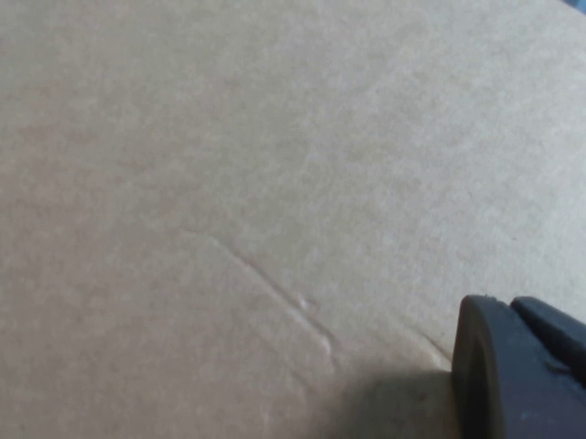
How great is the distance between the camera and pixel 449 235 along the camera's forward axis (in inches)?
6.31

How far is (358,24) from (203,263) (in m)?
0.12

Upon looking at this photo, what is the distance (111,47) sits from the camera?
0.19 m

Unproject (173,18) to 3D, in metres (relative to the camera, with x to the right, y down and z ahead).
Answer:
(-0.041, -0.075, 0.200)

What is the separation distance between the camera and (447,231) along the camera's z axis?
6.35 inches

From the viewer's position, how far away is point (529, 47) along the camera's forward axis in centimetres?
21.9

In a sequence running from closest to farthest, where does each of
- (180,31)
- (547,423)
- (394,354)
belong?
(547,423) → (394,354) → (180,31)

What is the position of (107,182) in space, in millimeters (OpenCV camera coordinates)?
(-50, -12, 155)

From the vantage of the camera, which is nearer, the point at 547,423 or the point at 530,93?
the point at 547,423

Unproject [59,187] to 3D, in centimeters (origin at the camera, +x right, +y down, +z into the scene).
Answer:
(-6.2, -1.1, 15.2)

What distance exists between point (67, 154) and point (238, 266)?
2.38 inches

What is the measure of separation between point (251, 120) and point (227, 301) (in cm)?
6.5

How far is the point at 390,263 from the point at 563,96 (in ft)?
0.35

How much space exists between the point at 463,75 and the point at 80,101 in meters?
0.13

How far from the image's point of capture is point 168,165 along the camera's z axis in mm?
160

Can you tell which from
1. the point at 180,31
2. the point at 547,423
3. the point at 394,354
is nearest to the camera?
the point at 547,423

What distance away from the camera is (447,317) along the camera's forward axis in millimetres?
145

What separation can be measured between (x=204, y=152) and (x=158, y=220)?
28 millimetres

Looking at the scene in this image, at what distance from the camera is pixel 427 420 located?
12.8cm

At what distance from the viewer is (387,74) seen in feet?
0.65

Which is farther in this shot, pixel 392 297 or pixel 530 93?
pixel 530 93

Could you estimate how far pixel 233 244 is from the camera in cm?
14.8
